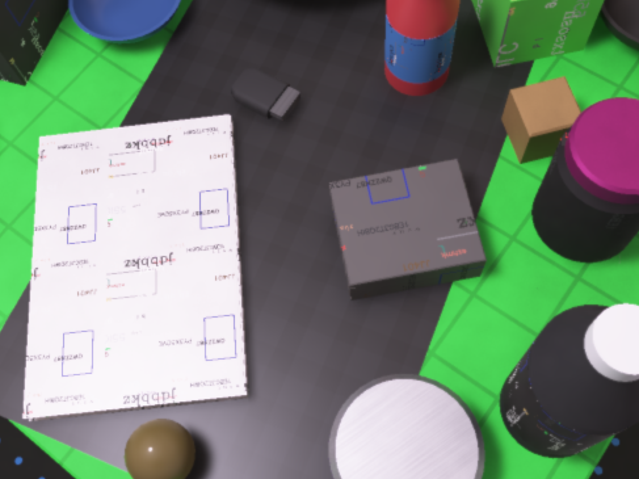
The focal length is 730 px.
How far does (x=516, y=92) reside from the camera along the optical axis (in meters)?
0.478

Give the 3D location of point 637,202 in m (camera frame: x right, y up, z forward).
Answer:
(0.169, 0.019, 0.391)

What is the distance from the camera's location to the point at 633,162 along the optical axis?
0.387 metres

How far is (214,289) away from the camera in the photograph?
46.6 cm

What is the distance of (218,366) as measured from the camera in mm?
445

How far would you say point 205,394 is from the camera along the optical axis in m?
0.439

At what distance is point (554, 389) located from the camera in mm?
332

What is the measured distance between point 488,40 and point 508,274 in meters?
0.178

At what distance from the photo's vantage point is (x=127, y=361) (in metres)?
0.450

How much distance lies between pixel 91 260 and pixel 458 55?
0.297 metres

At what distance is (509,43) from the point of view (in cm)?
50.9

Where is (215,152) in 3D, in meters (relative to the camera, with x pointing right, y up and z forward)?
(-0.072, 0.059, 0.507)
